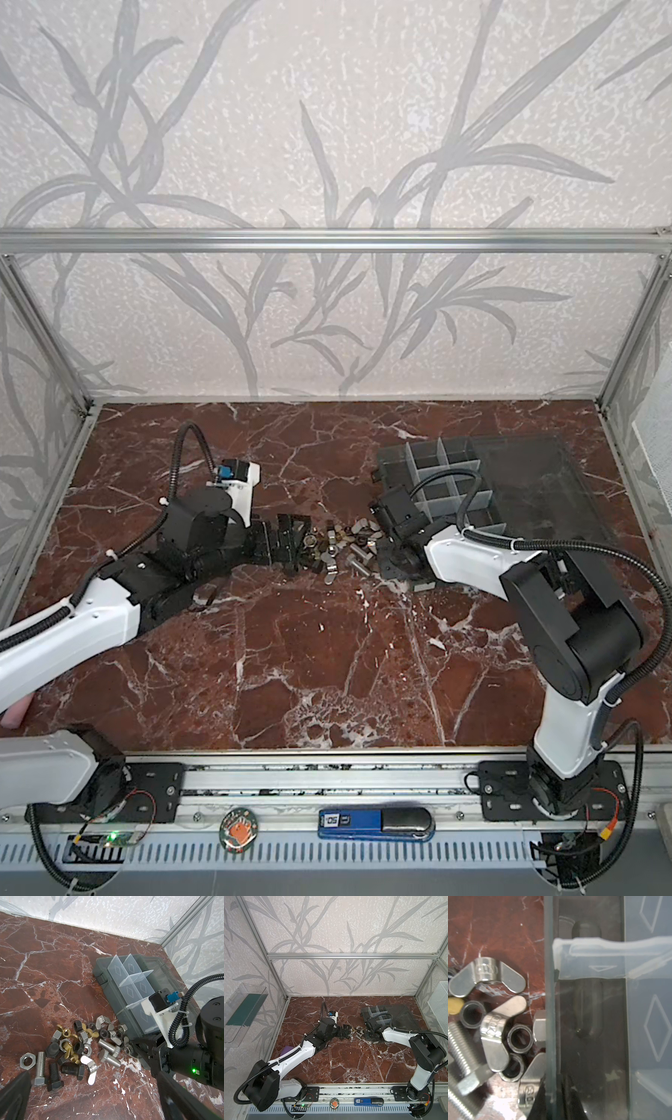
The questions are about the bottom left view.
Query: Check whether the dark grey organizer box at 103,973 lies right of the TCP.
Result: Yep
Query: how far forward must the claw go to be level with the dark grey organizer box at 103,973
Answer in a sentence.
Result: The approach depth from the fingertips to the dark grey organizer box at 103,973 is about 272 mm.
